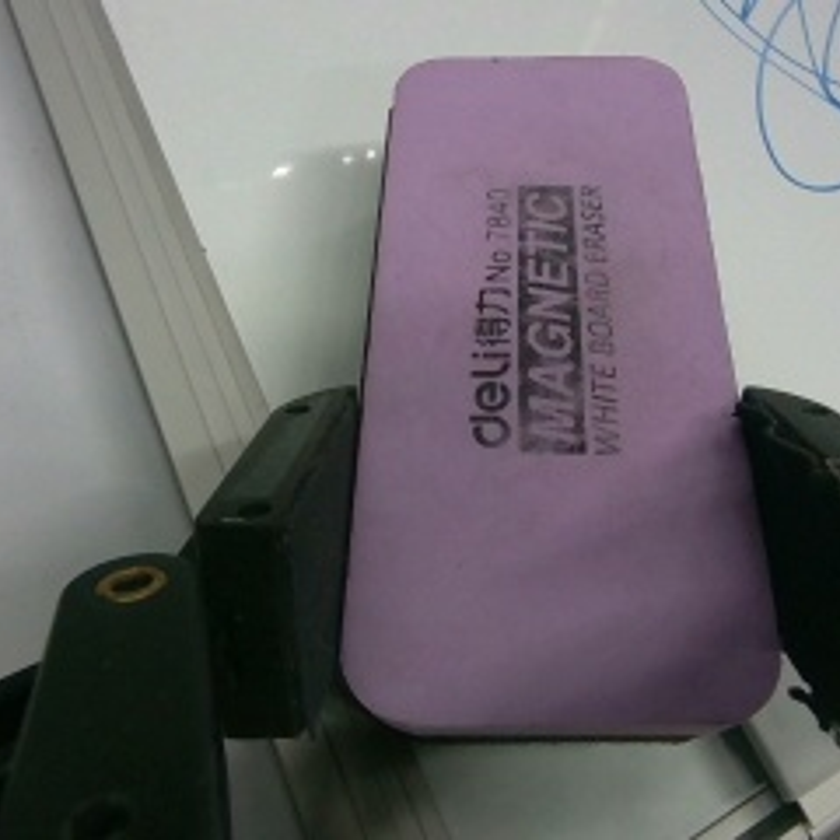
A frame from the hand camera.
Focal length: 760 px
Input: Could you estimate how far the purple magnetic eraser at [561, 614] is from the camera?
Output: 8.1 cm.
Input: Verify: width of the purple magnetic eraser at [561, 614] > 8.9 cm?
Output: No.
